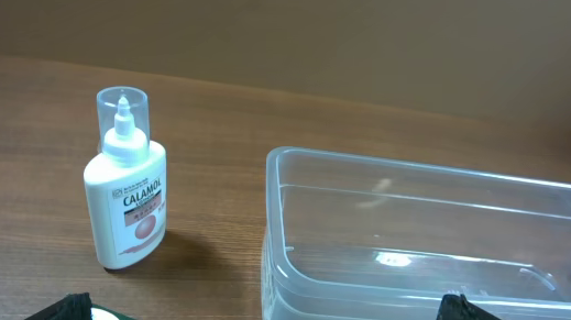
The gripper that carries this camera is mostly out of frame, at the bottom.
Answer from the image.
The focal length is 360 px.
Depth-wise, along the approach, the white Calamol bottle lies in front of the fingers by 14.0 cm.
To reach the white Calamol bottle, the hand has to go left.
